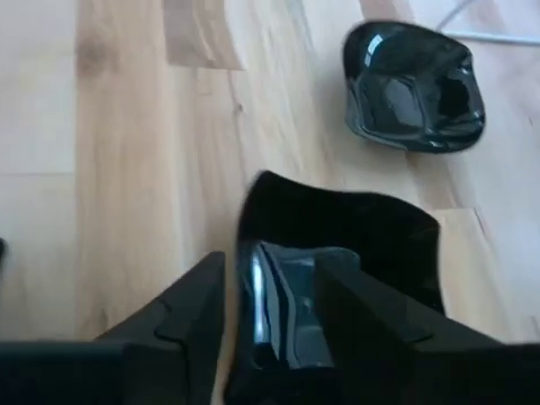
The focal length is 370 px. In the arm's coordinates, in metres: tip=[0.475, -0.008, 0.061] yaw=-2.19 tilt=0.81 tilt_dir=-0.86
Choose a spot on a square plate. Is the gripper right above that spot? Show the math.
Square plate: pixel (348, 230)
Spot straight below the gripper: (238, 289)
Error right in the picture ≈ 0.041 m
Error up in the picture ≈ 0.023 m
Picture right, in the arm's axes = (cos(yaw), sin(yaw)) = (cos(-2.19), sin(-2.19)) = (-0.580, -0.814)
Picture up, in the arm's axes = (-sin(yaw), cos(yaw)) = (0.814, -0.580)
Move = error right × picture right + error up × picture up = 0.041 × (-0.580, -0.814) + 0.023 × (0.814, -0.580) = (-0.005, -0.047) m
Target = tip + move = (0.475, -0.008) + (-0.005, -0.047) = (0.470, -0.055) m
Distance to move = √((-0.005)² + (-0.047)²) = 0.047 m
Lined up (within 0.02 m)? 0.047 ≥ 0.02, so no
